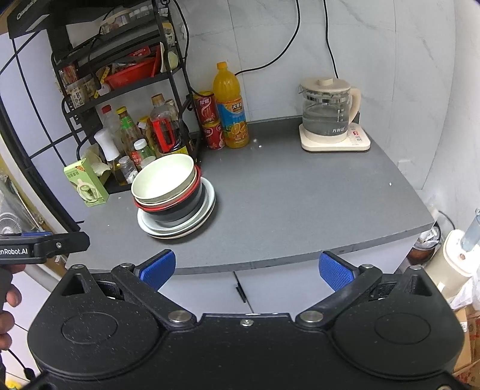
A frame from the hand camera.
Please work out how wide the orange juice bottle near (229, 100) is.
3.0 inches
